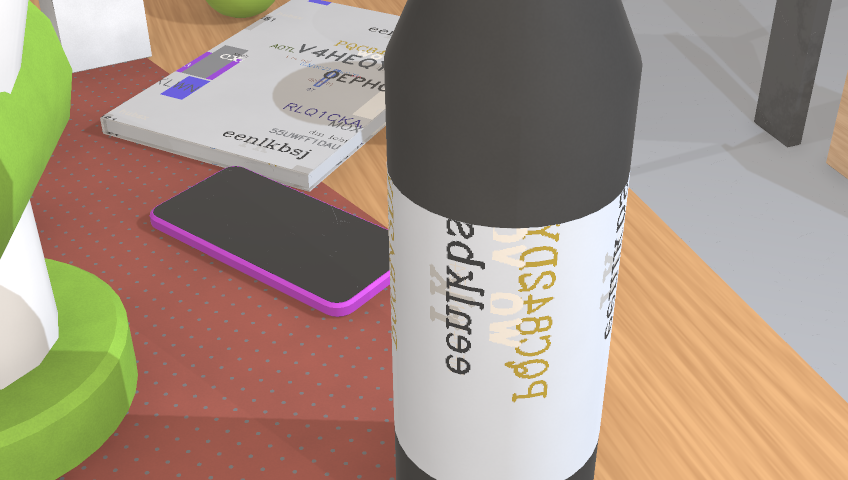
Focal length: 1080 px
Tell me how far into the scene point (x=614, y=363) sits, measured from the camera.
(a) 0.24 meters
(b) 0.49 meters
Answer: (b)
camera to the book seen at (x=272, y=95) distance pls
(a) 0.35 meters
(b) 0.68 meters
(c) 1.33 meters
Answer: (b)
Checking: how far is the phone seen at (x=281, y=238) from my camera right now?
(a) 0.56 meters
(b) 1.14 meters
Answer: (a)
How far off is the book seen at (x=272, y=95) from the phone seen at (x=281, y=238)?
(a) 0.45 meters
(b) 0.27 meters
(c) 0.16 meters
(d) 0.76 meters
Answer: (c)
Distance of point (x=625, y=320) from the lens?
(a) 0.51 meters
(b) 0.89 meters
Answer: (a)
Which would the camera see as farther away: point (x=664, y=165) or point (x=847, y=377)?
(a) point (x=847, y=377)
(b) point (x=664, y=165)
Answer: (b)
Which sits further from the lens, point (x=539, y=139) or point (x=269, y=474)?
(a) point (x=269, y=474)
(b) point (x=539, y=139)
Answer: (a)
